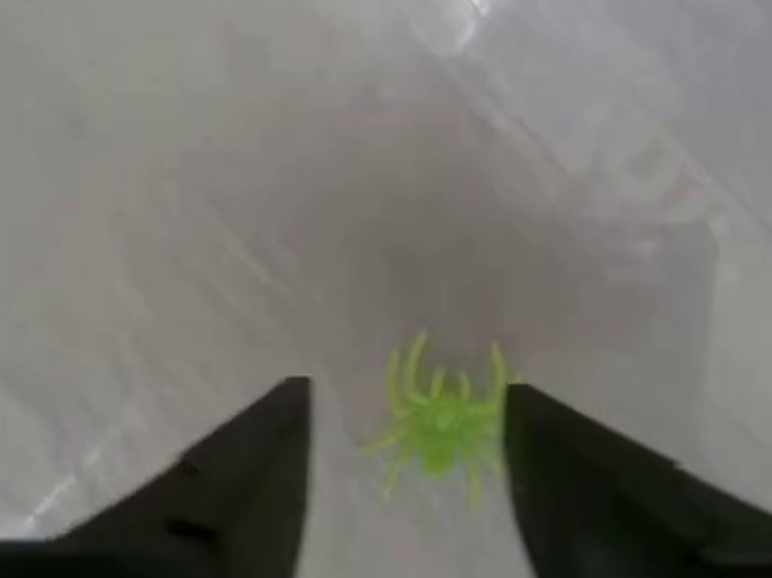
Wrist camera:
Prompt: left/right distance from the fingertips to the light green spider located at <442, 424>
Response: 5mm to the right, approximately.

Prompt: Compute the depth of the light green spider located at <442, 424> in camera coordinates.
Response: That's 118mm.

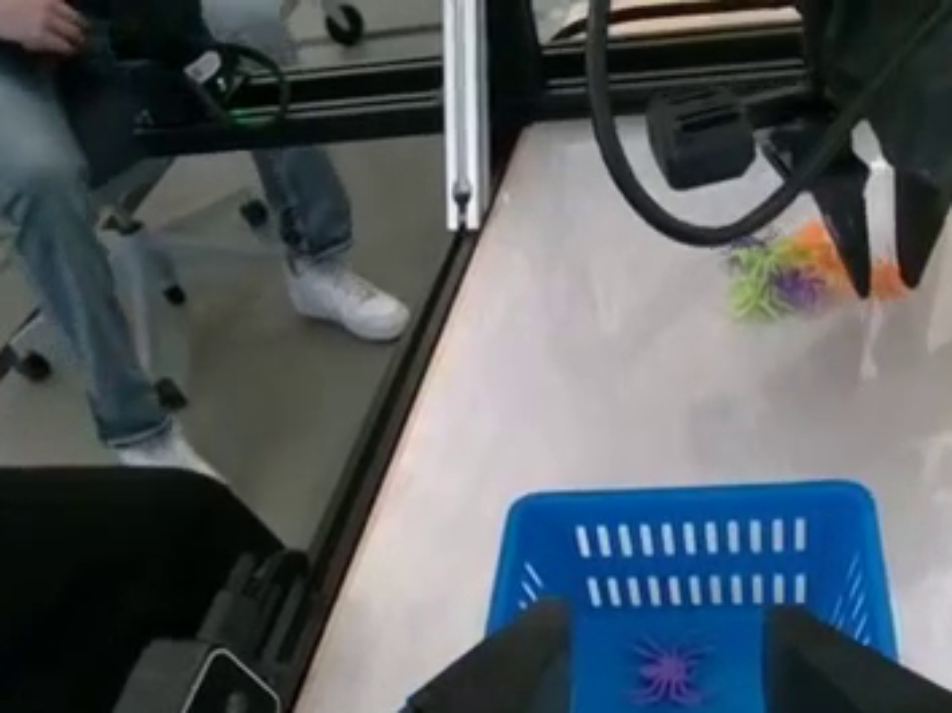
Prompt: Compute the depth of the purple trinket located at <665, 668> in camera coordinates.
Response: That's 294mm.

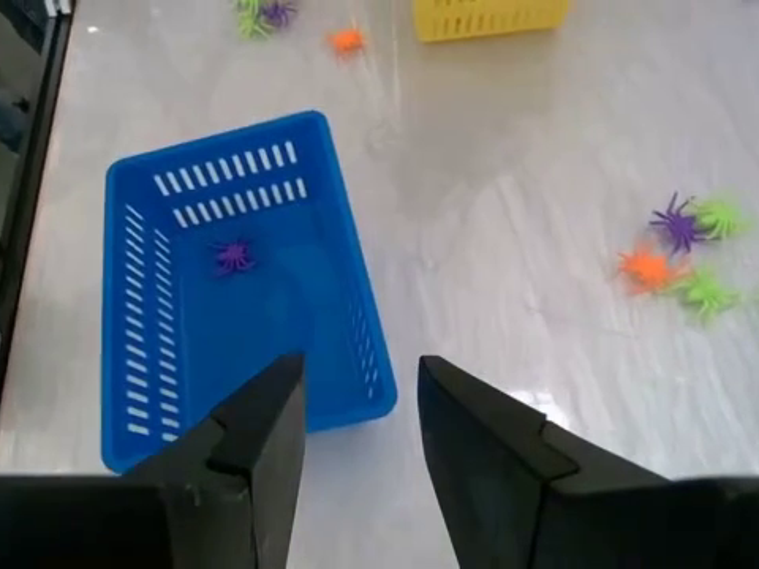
Prompt: Compute the depth of the green trinket located at <706, 293> in camera coordinates.
Response: That's 238mm.

